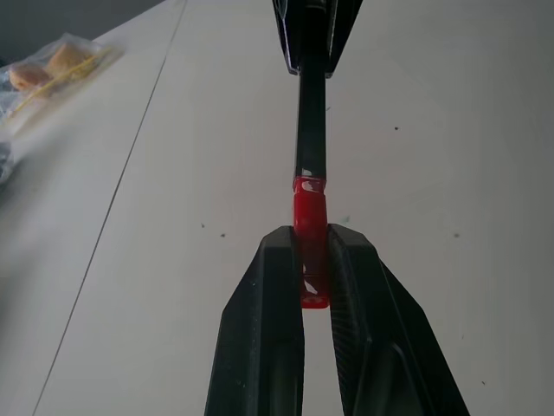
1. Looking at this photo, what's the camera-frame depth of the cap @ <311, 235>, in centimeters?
9.5 cm.
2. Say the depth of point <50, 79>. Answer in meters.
0.463 m.
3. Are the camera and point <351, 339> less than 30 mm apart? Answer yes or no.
No.
